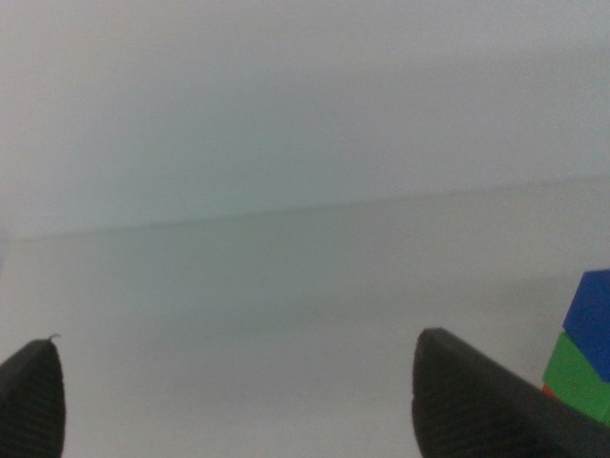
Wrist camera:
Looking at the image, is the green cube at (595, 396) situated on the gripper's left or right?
right

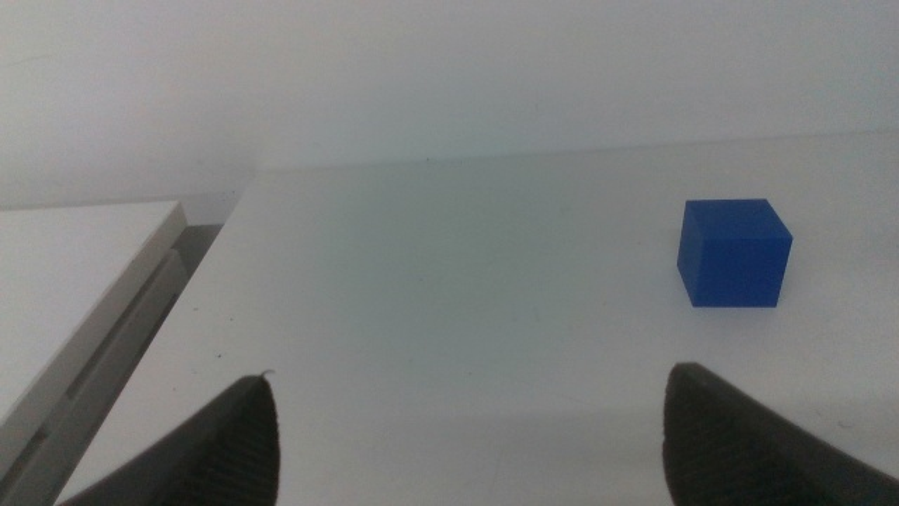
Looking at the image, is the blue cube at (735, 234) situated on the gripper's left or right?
right

